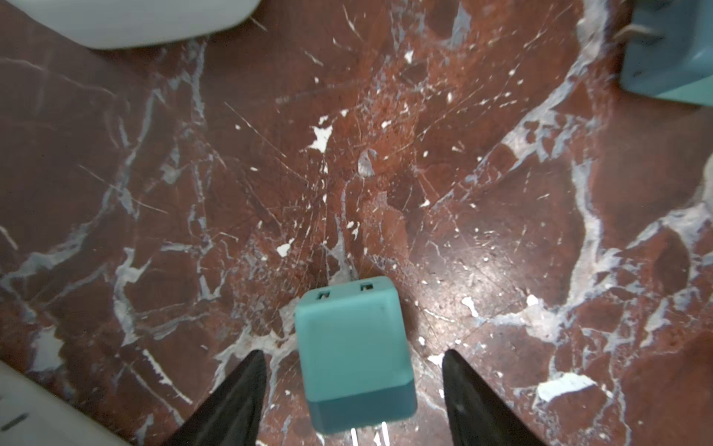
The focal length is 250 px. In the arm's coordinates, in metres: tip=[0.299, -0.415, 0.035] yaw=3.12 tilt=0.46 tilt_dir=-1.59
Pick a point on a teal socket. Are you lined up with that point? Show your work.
Teal socket: pixel (352, 344)
Going straight down, the gripper lands at: (353, 366)
Offset right in the image ≈ 0.000 m
Offset up in the image ≈ 0.009 m
Image right, in the arm's axes = (cos(yaw), sin(yaw)) = (cos(3.12), sin(3.12)) = (-1.000, 0.022)
Image up, in the arm's axes = (-sin(yaw), cos(yaw)) = (-0.022, -1.000)
Move = offset right × image right + offset up × image up = 0.000 × (-1.000, 0.022) + 0.009 × (-0.022, -1.000) = (0.000, -0.009) m
Target = tip + move = (0.299, -0.415) + (0.000, -0.009) = (0.299, -0.424) m
Length of the move = √(0.000² + (-0.009)²) = 0.009 m
Lined up (within 0.02 m)? 0.009 < 0.02, so yes
